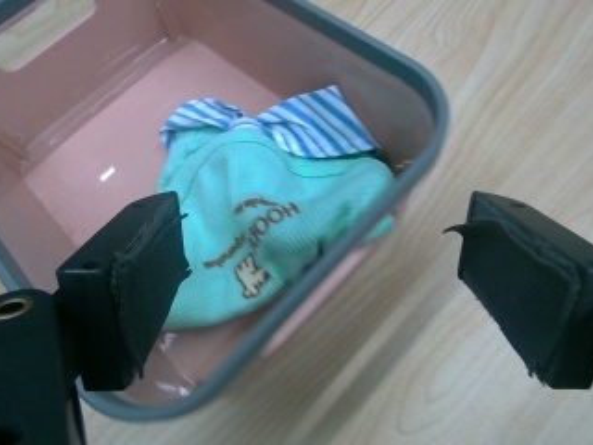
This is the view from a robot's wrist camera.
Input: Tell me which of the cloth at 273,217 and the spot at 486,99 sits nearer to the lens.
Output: The cloth at 273,217
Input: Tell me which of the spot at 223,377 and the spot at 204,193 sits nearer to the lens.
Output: The spot at 223,377
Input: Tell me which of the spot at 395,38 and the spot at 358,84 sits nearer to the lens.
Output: The spot at 358,84
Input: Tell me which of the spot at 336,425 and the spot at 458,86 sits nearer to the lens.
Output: The spot at 336,425
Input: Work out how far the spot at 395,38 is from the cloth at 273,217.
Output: 19.3 cm
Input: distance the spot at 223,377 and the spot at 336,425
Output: 8.6 cm
